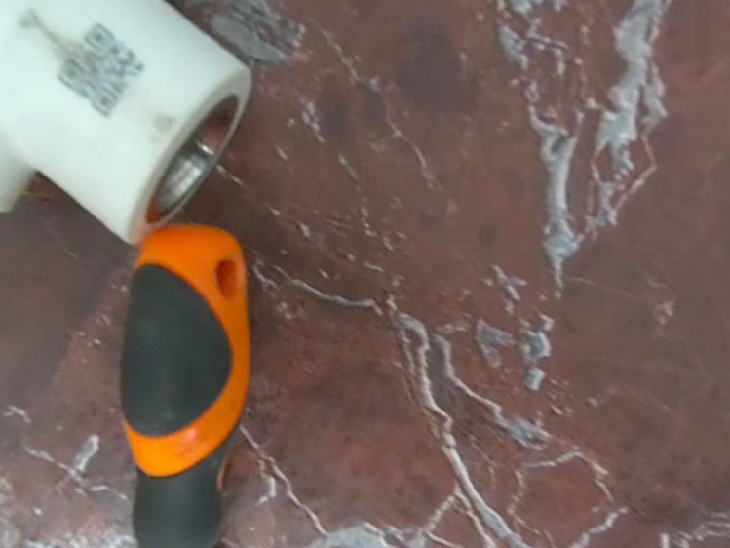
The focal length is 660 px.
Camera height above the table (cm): 14.4
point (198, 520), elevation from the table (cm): 1.8
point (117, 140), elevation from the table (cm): 3.7
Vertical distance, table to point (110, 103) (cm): 3.7
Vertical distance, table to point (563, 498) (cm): 0.0
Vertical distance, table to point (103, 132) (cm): 3.7
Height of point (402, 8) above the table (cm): 0.0
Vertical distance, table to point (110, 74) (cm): 3.7
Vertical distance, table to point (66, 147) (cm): 3.5
